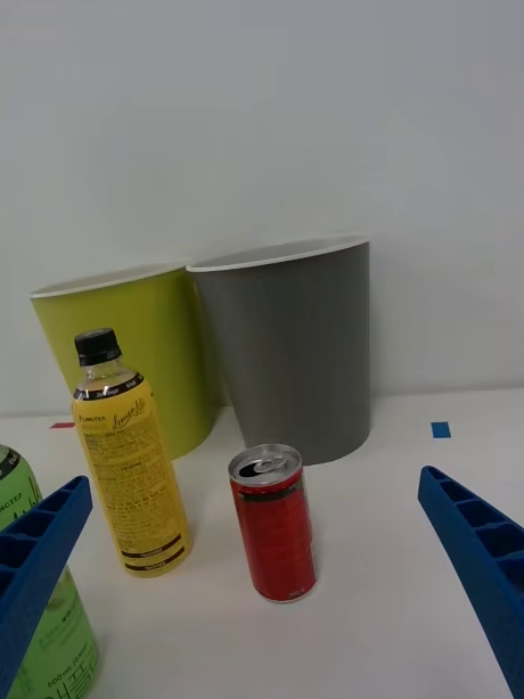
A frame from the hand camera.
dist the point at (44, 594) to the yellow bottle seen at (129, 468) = 232 mm
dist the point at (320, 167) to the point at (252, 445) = 348 mm
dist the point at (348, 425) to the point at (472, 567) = 382 mm
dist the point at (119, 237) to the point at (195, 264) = 168 mm
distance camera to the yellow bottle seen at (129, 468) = 336 mm
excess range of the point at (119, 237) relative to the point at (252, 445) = 119 mm
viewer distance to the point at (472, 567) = 108 mm
